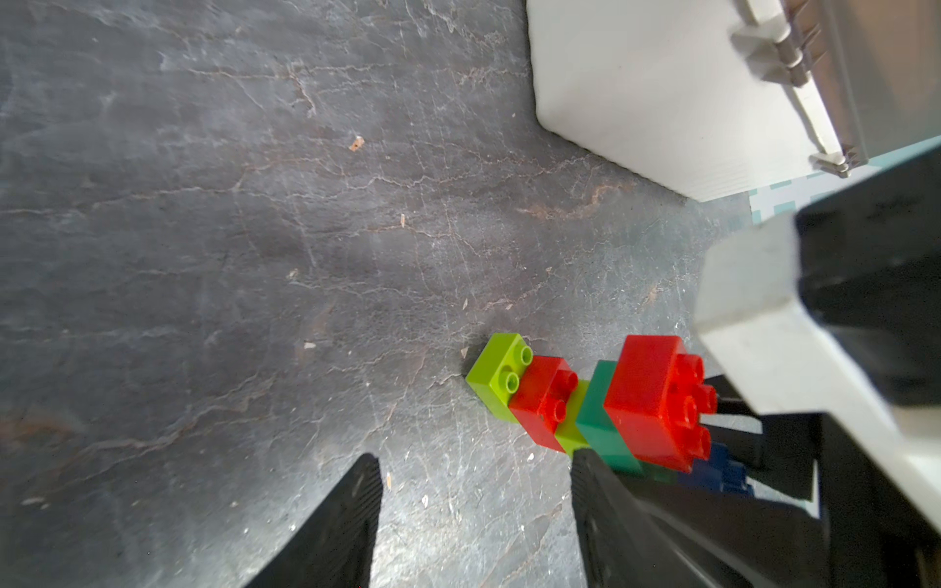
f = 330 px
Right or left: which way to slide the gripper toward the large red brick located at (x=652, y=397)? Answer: right
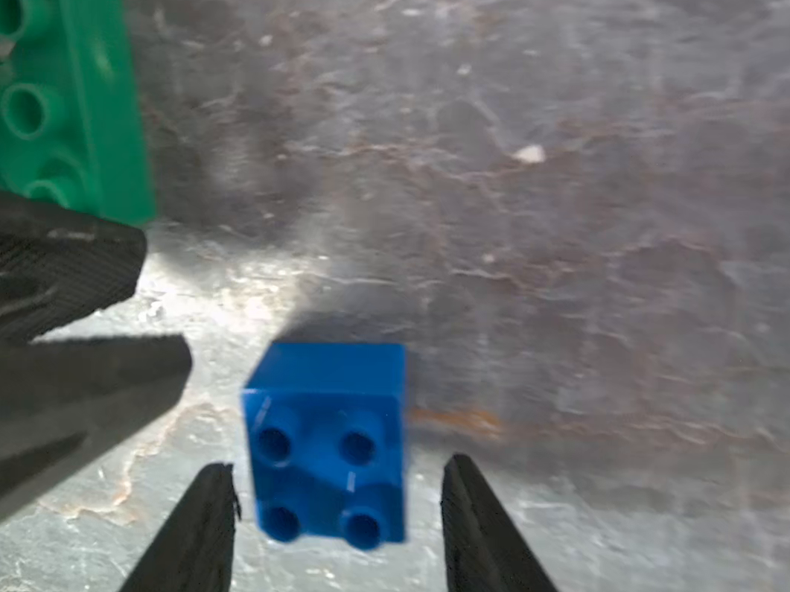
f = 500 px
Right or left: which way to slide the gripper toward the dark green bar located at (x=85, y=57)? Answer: left
